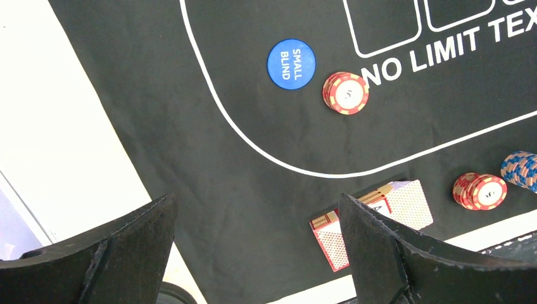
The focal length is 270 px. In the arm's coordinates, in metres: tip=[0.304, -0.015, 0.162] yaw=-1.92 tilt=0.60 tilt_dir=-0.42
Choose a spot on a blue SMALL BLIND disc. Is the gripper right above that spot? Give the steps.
Blue SMALL BLIND disc: pixel (290, 64)
Where the gripper would land: (256, 143)
Gap right in the picture ≈ 0.033 m
Gap up in the picture ≈ 0.081 m
Picture right, in the arm's axes = (cos(yaw), sin(yaw)) = (cos(-1.92), sin(-1.92)) = (-0.342, -0.940)
Picture up, in the arm's axes = (-sin(yaw), cos(yaw)) = (0.940, -0.342)
Move = gap right × picture right + gap up × picture up = 0.033 × (-0.342, -0.940) + 0.081 × (0.940, -0.342) = (0.065, -0.059) m
New position = tip + move = (0.304, -0.015) + (0.065, -0.059) = (0.369, -0.074) m
Distance to move = √(0.065² + (-0.059)²) = 0.088 m
Lined up (within 0.02 m)? 0.088 ≥ 0.02, so no
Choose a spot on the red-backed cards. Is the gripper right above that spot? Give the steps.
Red-backed cards: pixel (410, 206)
Where the gripper would land: (256, 143)
Gap right in the picture ≈ 0.175 m
Gap up in the picture ≈ -0.072 m
Picture right, in the arm's axes = (cos(yaw), sin(yaw)) = (cos(-1.92), sin(-1.92)) = (-0.342, -0.940)
Picture up, in the arm's axes = (-sin(yaw), cos(yaw)) = (0.940, -0.342)
Move = gap right × picture right + gap up × picture up = 0.175 × (-0.342, -0.940) + (-0.072) × (0.940, -0.342) = (-0.128, -0.140) m
New position = tip + move = (0.304, -0.015) + (-0.128, -0.140) = (0.176, -0.155) m
Distance to move = √((-0.128)² + (-0.140)²) = 0.190 m
Lined up (within 0.02 m)? 0.190 ≥ 0.02, so no
